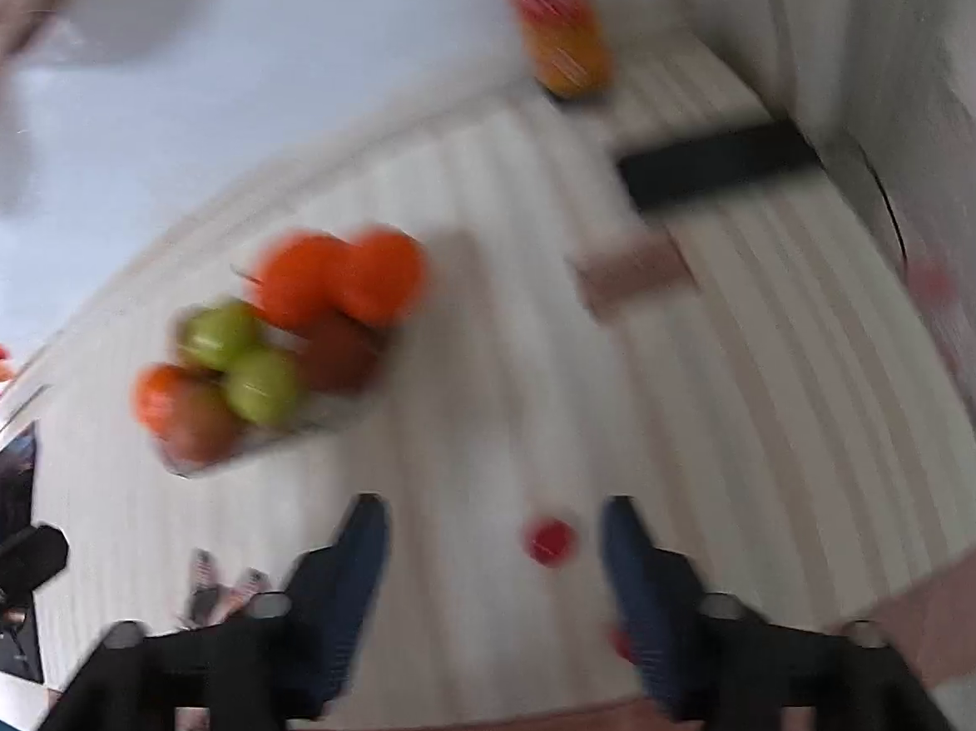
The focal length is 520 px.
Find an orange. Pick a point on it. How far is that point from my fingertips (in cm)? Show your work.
Where the fingertips would meet: pixel (497, 517), depth ~ 12.9 cm
Orange: pixel (378, 281), depth ~ 29.6 cm
Ahead = object depth - fingertip depth = 29.6 - 12.9 = 16.7 cm
Right of the fingertips ~ -6.9 cm
Down from the fingertips ~ -9.2 cm
Distance = sqrt(ahead**2 + right**2 + down**2) = sqrt(16.7**2 + (-6.9)**2 + (-9.2)**2) = 20.3 cm
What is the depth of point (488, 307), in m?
0.351
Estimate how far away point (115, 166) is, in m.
0.364
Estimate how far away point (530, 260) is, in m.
0.354
